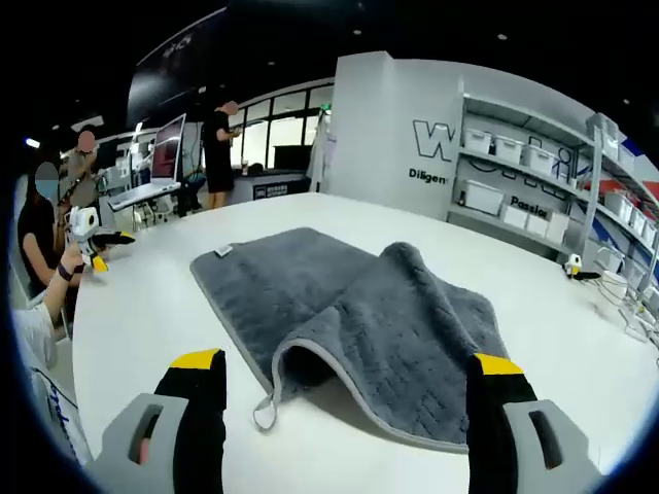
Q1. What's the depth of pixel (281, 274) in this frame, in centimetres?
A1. I'd estimate 35.3 cm.

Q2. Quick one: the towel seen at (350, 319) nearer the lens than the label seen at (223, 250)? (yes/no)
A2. yes

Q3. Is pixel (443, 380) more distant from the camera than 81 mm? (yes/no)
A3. yes

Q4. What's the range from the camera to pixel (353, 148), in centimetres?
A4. The camera is 257.4 cm from pixel (353, 148).

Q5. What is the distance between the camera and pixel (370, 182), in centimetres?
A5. Maybe 268.6 cm.

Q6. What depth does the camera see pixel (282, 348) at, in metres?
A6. About 0.160 m from the camera.

